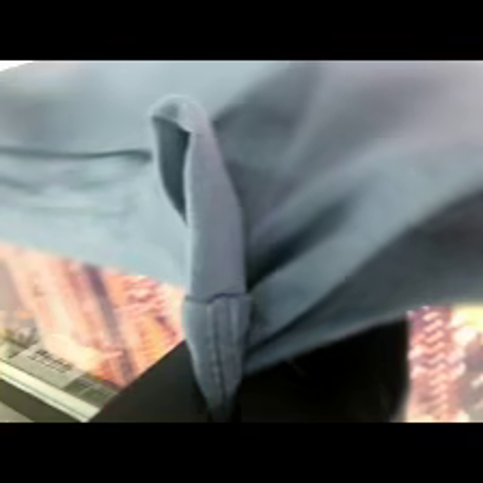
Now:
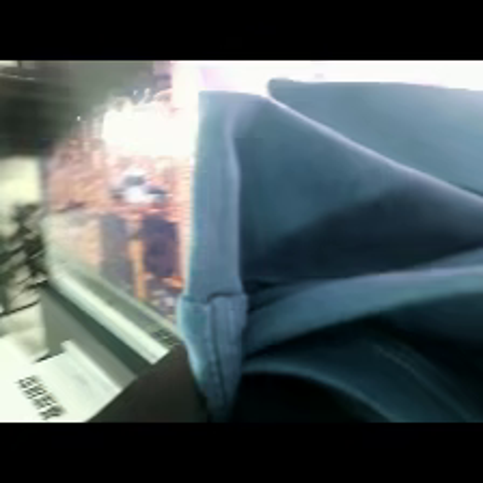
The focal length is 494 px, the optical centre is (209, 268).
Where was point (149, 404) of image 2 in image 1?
on the gripper
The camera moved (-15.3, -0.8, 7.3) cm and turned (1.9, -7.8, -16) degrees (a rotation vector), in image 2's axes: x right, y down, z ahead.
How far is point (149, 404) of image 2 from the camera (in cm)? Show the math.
In image 1: it moves with the camera, so can't triangulate
Estimated depth ~ 11.2 cm
